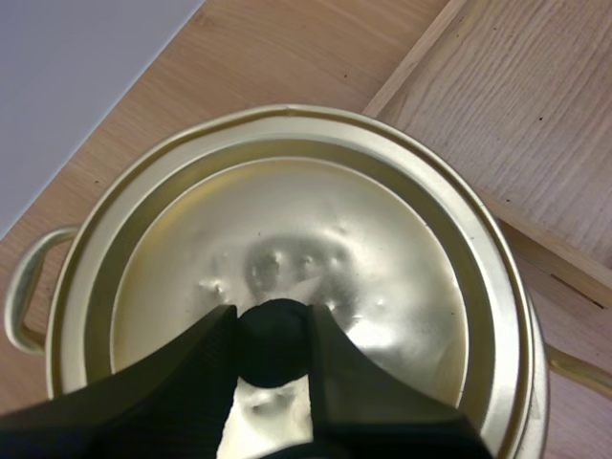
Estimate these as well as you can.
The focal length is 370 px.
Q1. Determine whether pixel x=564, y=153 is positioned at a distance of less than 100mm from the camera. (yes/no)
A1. no

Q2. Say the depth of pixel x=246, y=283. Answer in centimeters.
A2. 14.1cm or so.

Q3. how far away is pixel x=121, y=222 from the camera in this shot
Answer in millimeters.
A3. Maybe 139mm.

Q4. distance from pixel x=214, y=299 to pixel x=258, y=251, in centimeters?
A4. Just about 2.4cm.

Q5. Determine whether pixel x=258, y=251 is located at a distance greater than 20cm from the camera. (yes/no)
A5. no

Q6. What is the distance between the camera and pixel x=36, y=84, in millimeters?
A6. Approximately 257mm.

